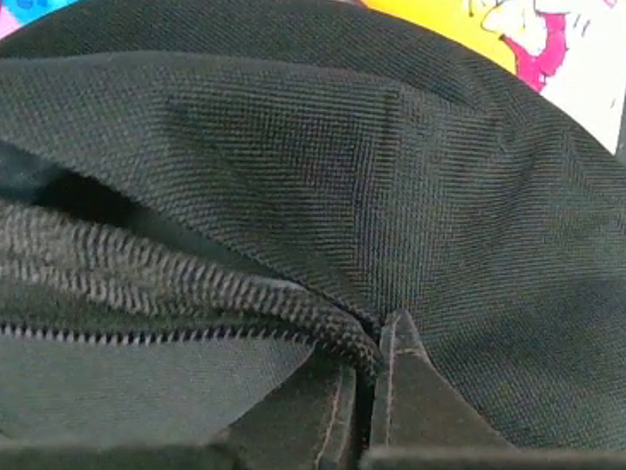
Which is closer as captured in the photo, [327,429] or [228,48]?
[327,429]

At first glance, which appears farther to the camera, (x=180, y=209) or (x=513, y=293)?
(x=513, y=293)

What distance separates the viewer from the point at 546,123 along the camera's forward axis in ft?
0.607

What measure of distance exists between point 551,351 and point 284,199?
0.088 m

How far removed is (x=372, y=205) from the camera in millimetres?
155

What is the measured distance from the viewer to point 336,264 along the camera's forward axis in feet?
0.494

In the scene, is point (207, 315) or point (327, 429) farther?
point (207, 315)

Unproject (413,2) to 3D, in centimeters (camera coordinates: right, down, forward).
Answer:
(3.6, -8.4, 24.0)

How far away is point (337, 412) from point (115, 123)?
0.069 metres

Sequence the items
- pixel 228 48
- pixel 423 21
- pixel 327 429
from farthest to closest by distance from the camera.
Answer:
pixel 423 21 > pixel 228 48 > pixel 327 429

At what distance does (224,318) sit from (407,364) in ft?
0.110

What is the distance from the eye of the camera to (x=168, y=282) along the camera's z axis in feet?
0.387

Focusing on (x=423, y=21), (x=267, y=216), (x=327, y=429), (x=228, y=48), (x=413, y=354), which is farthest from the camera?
(x=423, y=21)

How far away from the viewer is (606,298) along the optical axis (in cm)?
18.9

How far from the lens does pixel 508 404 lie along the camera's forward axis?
6.61 inches

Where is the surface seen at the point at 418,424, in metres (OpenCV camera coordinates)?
(0.013, 0.024, 0.083)

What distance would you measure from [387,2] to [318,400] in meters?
0.184

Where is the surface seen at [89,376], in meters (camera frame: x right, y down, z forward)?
(-0.059, 0.038, 0.188)

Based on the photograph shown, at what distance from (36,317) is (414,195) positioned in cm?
8.5

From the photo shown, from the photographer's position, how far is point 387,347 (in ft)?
0.384

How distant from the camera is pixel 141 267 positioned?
0.388ft

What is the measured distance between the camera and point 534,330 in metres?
0.179

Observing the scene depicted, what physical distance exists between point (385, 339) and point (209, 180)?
45 mm
